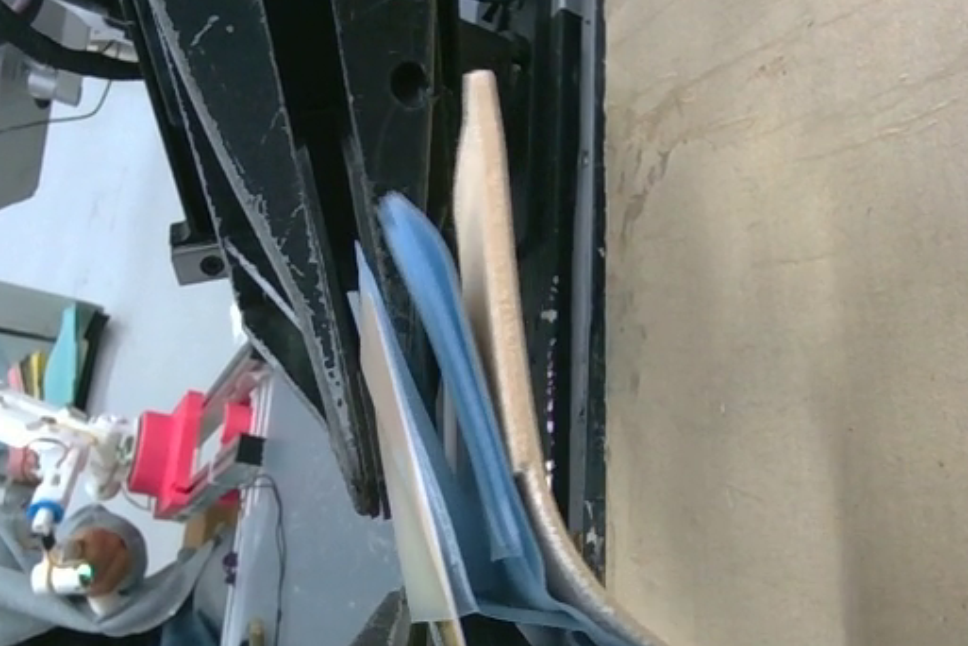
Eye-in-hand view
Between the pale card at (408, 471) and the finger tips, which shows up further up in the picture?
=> the pale card at (408, 471)
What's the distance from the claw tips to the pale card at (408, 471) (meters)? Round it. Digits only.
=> 0.03
